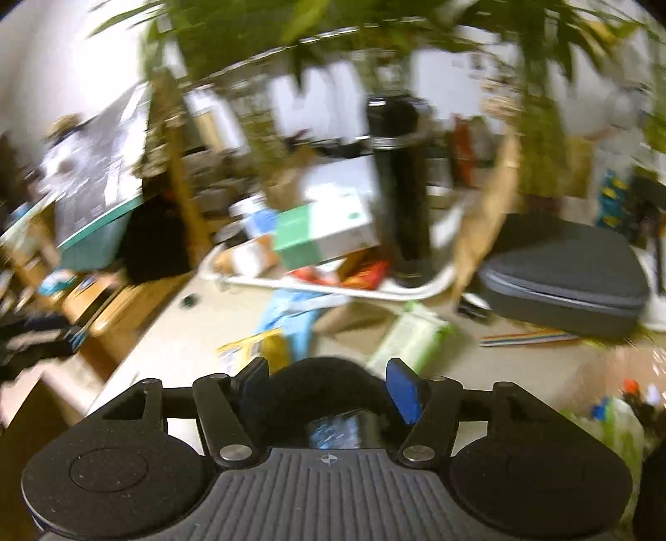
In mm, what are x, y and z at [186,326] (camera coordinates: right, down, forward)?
(-227, 60, 461)

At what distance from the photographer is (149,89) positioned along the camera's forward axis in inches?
15.77

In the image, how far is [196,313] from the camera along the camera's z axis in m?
0.480

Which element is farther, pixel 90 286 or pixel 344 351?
pixel 90 286

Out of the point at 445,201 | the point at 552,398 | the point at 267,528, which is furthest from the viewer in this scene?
the point at 445,201

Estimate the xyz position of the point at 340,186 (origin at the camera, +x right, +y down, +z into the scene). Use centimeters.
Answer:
(1.8, -16.2, 47.6)

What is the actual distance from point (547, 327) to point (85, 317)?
90.5cm

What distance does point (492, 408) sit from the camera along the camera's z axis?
2.73 inches

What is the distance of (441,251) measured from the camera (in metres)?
0.433

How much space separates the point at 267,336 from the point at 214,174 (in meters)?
0.971

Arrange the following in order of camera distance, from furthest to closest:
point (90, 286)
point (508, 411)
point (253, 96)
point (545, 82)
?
point (90, 286), point (253, 96), point (545, 82), point (508, 411)

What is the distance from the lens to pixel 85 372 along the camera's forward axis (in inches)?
32.80

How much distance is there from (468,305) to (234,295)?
1.132ft

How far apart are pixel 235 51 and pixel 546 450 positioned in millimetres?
585

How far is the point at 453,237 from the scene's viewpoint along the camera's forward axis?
0.445m

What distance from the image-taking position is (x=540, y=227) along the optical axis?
0.306 m

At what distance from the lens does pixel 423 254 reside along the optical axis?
0.371 meters

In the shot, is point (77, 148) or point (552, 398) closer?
point (552, 398)

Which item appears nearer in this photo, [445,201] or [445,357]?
[445,357]

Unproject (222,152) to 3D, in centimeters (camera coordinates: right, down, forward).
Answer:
(-41.9, -53.6, 109.5)

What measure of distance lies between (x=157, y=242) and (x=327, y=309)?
52.2 cm

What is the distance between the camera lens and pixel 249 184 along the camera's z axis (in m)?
1.029

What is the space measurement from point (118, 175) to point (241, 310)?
0.505 meters
